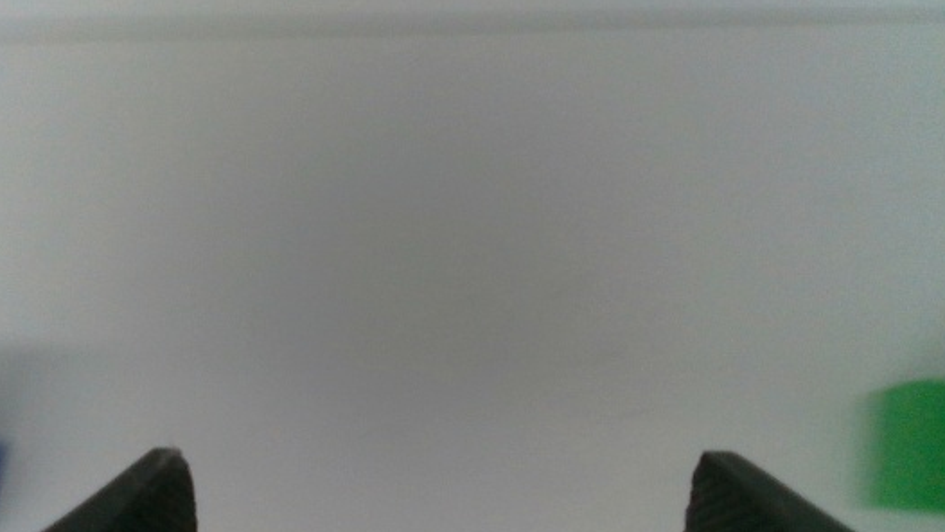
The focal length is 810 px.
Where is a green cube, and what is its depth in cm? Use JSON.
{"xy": [924, 407], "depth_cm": 34.2}
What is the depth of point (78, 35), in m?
0.484
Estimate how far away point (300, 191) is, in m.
0.437
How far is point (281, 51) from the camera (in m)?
0.455
